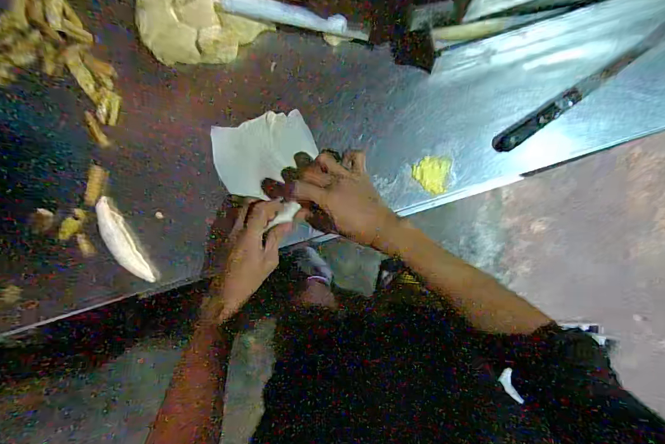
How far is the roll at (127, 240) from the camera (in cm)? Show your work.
Endpoints: (99, 199), (153, 283)
Real span ≈ 14.2 cm
Span in pixels = √((153 - 99)² + (283 - 199)²) = 100 px
Focal length ≈ 370 px
Depth = focal length × real span / span in pixels = 370 × 14.2 / 100 = 52.5 cm
